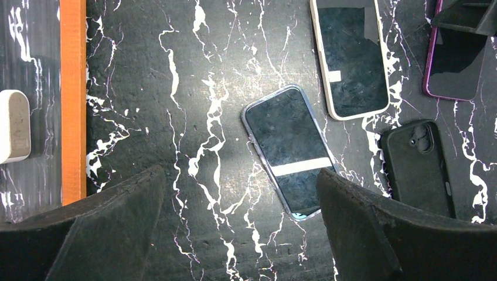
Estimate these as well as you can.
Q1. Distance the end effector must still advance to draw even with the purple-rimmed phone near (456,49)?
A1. About 207 mm

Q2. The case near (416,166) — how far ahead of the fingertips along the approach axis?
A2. About 101 mm

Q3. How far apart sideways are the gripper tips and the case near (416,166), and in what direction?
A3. Right 225 mm

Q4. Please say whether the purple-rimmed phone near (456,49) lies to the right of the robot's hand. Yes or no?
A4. Yes

